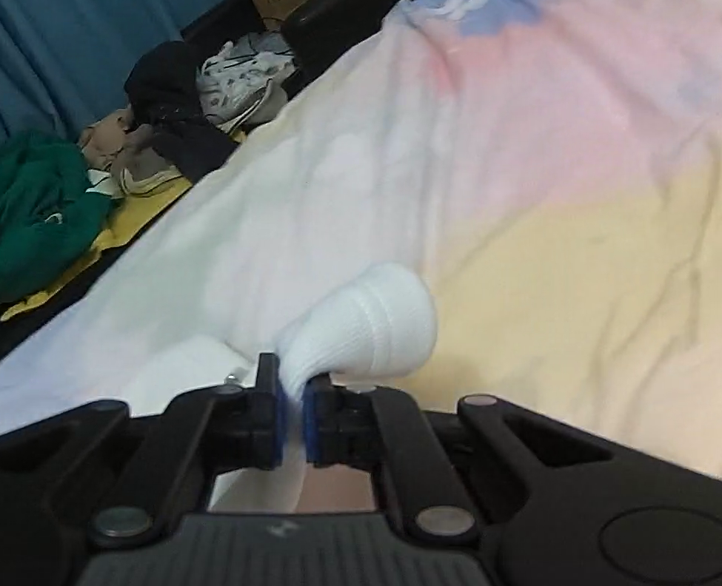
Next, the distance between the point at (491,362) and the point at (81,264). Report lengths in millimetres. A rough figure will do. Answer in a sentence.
The estimated distance from the point at (81,264) to the point at (491,362) is 925 millimeters.
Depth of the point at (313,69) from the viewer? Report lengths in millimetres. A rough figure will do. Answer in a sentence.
The picture puts the point at (313,69) at a depth of 901 millimeters.
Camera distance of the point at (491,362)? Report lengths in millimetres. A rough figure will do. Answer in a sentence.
The camera sees the point at (491,362) at a depth of 257 millimeters.
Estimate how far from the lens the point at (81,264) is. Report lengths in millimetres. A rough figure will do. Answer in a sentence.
The estimated depth of the point at (81,264) from the camera is 959 millimeters.
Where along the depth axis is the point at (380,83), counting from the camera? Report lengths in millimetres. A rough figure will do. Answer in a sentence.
The point at (380,83) appears at a camera distance of 461 millimeters.
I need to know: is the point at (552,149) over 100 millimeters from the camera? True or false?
True
